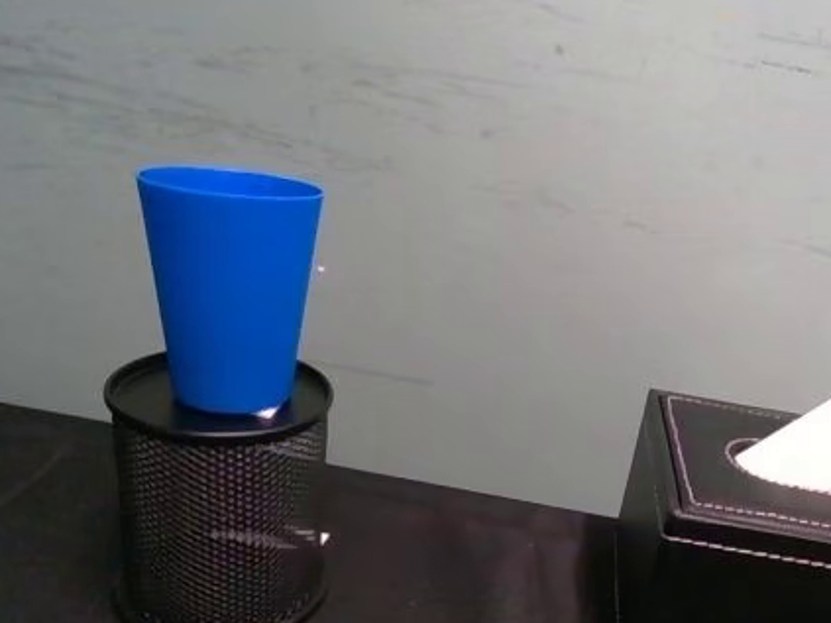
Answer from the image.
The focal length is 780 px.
**Question:** Determine the physical width of the blue cup. Give it in centimeters. Reply in plain English.
**Answer:** Around 5.0 centimeters, I'd say.

**Question:** What would a ruler say the blue cup is, lengthwise (centimeters)? Reply in plain English.
**Answer:** Somewhere around 9.2 centimeters.

